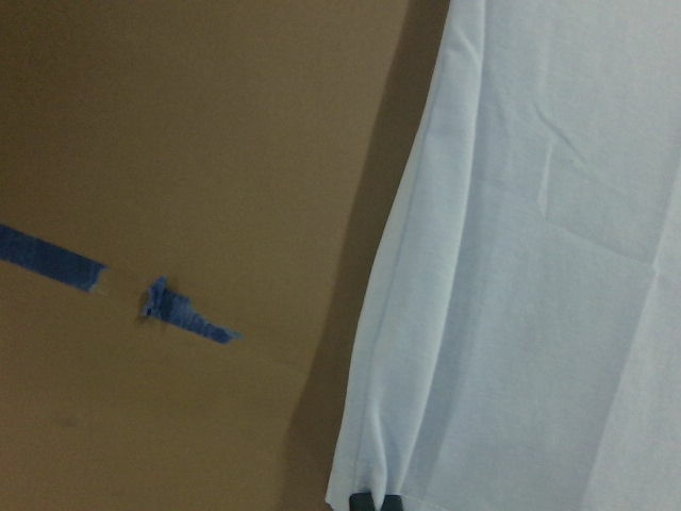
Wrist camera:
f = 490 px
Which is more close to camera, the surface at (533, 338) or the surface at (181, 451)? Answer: The surface at (181, 451) is the nearer one.
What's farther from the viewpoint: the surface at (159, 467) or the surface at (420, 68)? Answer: The surface at (420, 68) sits farther back.
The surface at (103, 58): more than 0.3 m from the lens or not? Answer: nope
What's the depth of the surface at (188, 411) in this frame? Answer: About 0.169 m from the camera.
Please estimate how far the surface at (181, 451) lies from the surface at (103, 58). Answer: Roughly 0.137 m in a straight line.
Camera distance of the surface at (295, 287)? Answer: Maybe 0.179 m.
